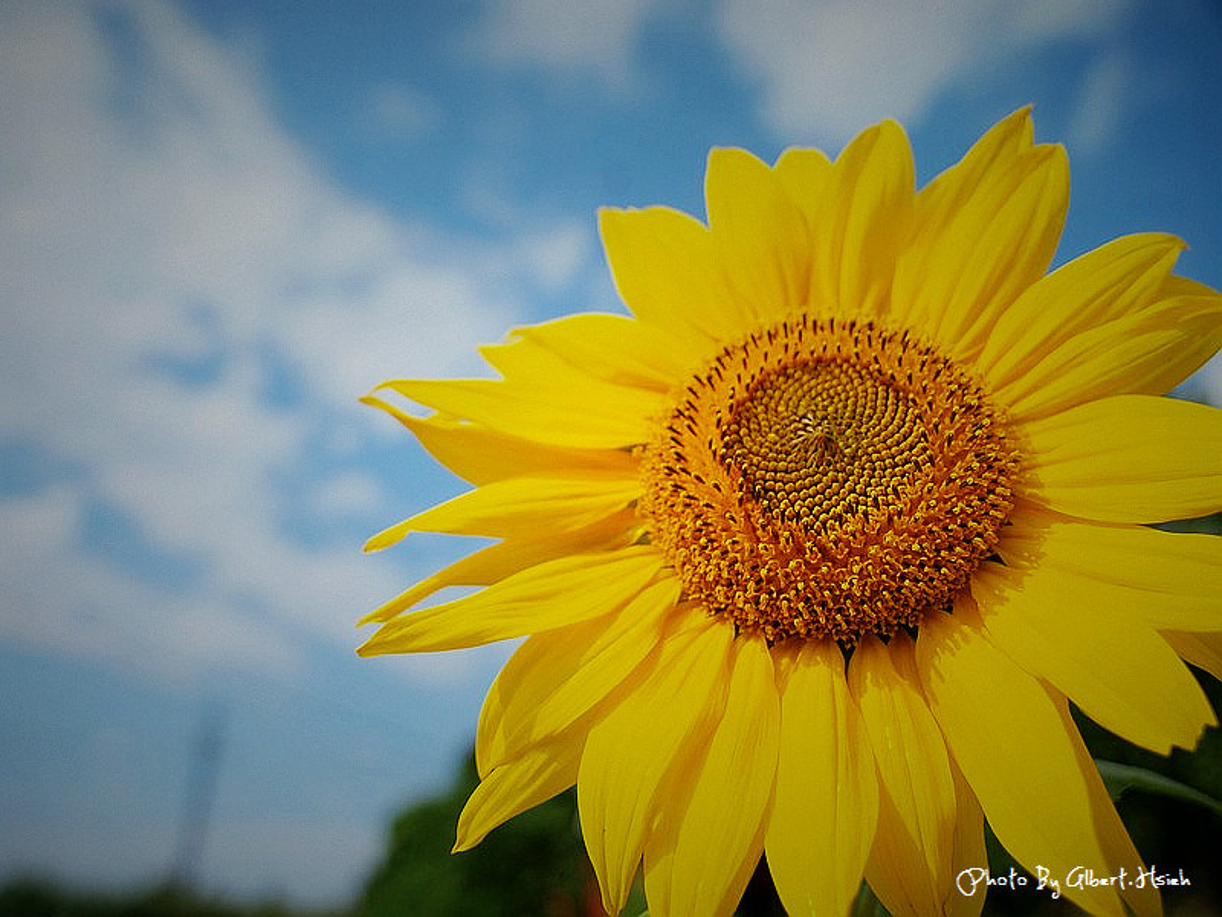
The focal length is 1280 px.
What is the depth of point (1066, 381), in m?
0.279
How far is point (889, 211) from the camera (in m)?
0.301
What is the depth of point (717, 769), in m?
0.255
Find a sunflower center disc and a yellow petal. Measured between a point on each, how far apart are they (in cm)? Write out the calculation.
Sunflower center disc: pixel (827, 480), depth ≈ 28.2 cm
Yellow petal: pixel (526, 604), depth ≈ 27.8 cm
Gap in the image plane ≈ 7.1 cm
Depth gap = 28.2 - 27.8 = 0.4 cm
Straight-line distance = √(gap in the image plane² + depth gap²) = √(7.1² + 0.4²) = 7.1 cm
